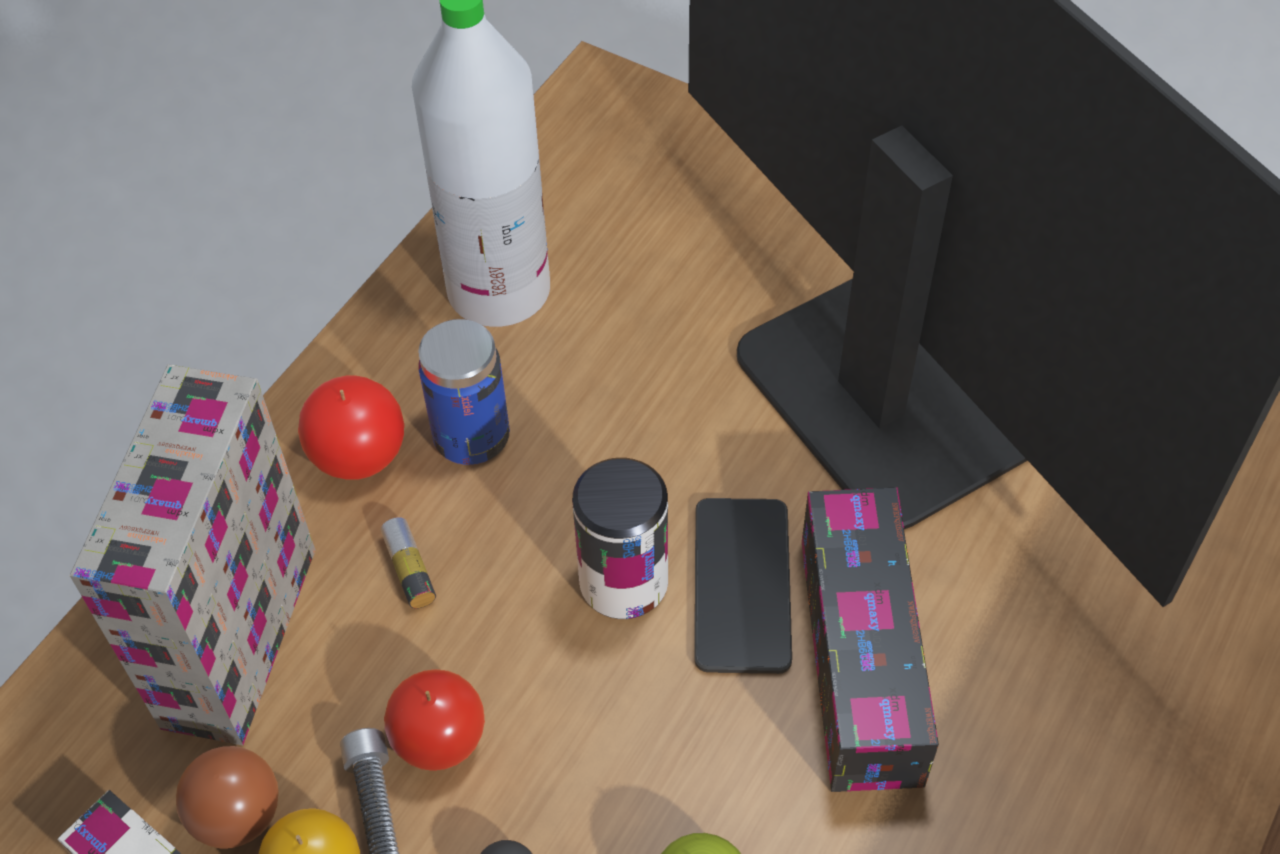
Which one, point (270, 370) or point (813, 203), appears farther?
point (270, 370)

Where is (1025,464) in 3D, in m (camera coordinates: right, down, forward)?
(0.301, 0.029, 1.286)

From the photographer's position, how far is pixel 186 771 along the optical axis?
3.576 feet

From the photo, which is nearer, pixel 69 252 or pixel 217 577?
pixel 217 577

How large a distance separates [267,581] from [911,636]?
0.45m

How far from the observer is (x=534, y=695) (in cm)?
117.8

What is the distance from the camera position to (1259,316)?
88.2 centimetres

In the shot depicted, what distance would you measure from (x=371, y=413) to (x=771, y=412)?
317mm

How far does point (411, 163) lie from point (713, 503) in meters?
1.22

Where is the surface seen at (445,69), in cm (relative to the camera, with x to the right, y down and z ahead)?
(-13.8, -25.3, 116.9)

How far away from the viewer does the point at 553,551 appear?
1.25m

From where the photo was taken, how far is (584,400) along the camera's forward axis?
4.356 feet

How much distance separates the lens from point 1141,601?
3.986 feet

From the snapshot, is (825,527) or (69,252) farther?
(69,252)

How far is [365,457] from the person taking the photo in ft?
4.07

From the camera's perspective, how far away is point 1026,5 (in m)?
0.94

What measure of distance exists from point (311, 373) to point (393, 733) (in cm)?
35.9
